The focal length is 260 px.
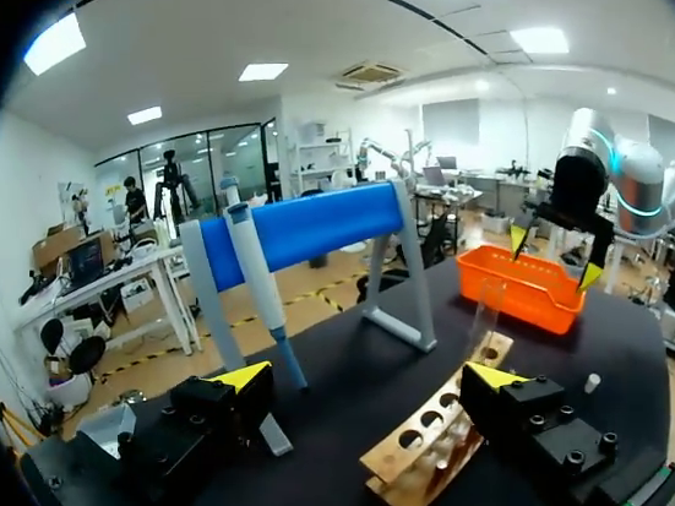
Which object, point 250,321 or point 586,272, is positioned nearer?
point 586,272

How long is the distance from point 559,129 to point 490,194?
2054mm

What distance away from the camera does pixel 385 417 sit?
0.288 m

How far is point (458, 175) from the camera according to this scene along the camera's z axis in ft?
15.749

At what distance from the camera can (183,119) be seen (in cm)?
412.4

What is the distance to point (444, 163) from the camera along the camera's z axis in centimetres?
529.6

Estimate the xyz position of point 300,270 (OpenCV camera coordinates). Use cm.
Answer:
(-40.0, 18.4, 281.0)

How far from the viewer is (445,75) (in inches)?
125.35

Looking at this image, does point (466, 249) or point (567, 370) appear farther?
point (466, 249)

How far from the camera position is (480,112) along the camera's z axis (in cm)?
430.1

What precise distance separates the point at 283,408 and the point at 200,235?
260mm

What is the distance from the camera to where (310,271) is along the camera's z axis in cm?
272.4

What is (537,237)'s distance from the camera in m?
2.888

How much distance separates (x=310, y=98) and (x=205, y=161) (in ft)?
8.325

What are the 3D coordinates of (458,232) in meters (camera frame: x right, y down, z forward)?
(1.447, -0.268, 2.886)

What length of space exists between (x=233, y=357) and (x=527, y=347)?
0.454m

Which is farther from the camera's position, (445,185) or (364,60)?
(364,60)
